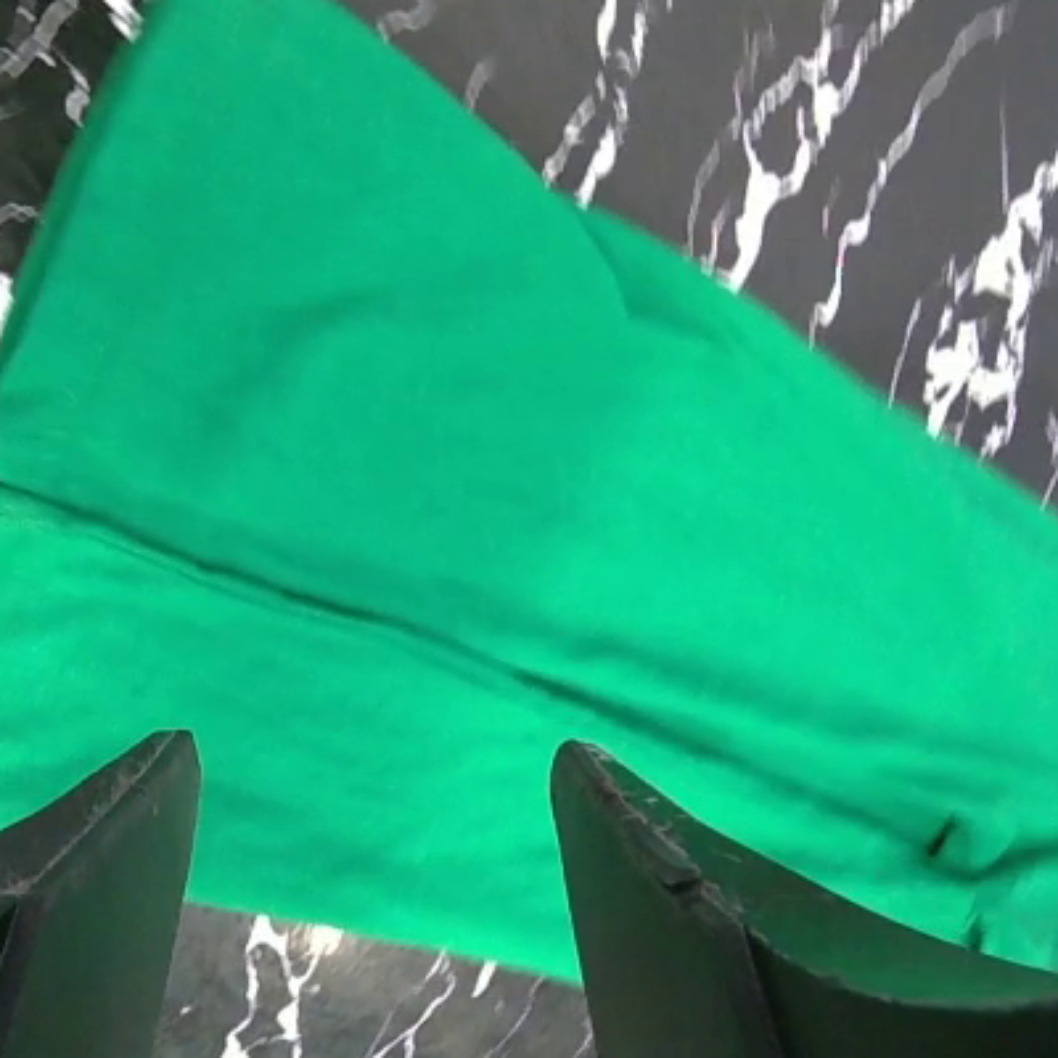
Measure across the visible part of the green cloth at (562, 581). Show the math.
Actual size: about 21.9 cm
Edges: (485, 955), (634, 232)
Apparent size = sqrt((634 - 485)^2 + (955 - 232)^2) = 738 px
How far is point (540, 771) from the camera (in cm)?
31.6
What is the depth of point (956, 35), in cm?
29.1
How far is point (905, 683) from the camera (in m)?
0.359
